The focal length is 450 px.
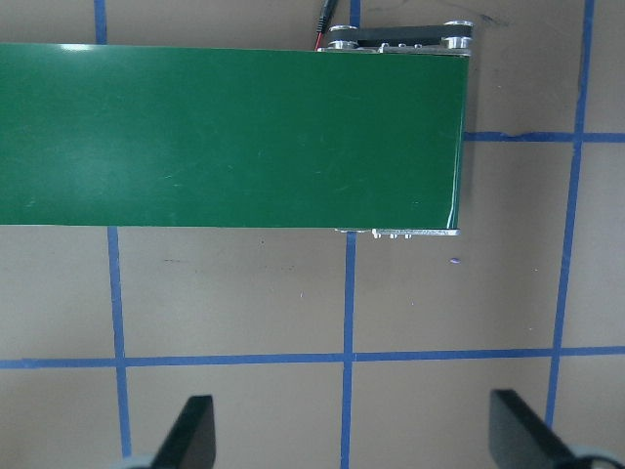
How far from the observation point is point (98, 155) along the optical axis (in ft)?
1.24

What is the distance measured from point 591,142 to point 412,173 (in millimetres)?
221

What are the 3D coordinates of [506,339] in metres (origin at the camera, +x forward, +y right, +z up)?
(0.505, 0.213, -0.118)

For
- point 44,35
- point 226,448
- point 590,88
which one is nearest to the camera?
point 44,35

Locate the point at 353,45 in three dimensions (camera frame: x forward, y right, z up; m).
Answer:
(0.397, 0.032, 0.166)

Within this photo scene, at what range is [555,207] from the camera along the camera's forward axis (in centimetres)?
48.3

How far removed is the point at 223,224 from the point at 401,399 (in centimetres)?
28.8

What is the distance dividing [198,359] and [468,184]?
34.1cm

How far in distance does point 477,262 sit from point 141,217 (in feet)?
1.12

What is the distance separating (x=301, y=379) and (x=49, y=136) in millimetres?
340

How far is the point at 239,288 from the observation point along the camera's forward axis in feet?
1.56

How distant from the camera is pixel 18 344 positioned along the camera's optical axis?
47.0 centimetres

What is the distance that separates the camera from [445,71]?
0.39m

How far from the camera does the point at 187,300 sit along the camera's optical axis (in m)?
0.47

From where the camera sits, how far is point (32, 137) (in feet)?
1.22

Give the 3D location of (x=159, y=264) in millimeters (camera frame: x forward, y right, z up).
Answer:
(465, -162, -31)

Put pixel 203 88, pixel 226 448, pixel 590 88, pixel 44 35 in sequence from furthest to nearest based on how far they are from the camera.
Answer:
pixel 226 448, pixel 590 88, pixel 44 35, pixel 203 88

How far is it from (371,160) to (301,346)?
0.22m

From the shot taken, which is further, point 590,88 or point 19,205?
point 590,88

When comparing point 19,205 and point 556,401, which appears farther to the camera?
point 556,401

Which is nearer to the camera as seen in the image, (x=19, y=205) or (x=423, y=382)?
(x=19, y=205)

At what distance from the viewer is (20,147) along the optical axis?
0.37 metres

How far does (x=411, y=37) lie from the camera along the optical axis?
0.39 meters
